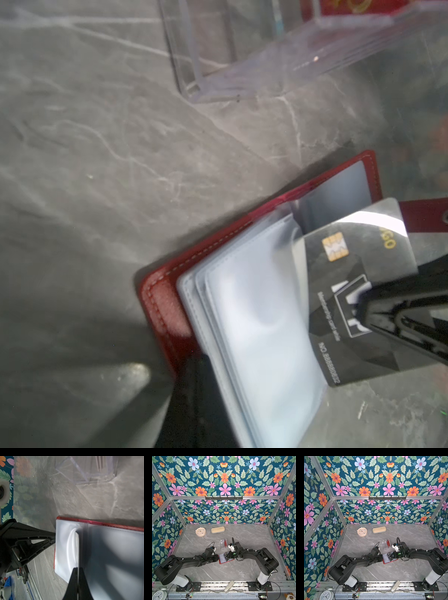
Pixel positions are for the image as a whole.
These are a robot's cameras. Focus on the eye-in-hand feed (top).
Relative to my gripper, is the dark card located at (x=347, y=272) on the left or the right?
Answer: right
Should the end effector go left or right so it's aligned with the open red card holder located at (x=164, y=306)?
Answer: left
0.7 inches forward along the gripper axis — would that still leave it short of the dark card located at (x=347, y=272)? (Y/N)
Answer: Y
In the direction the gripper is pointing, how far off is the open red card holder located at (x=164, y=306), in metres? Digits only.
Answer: 0.008
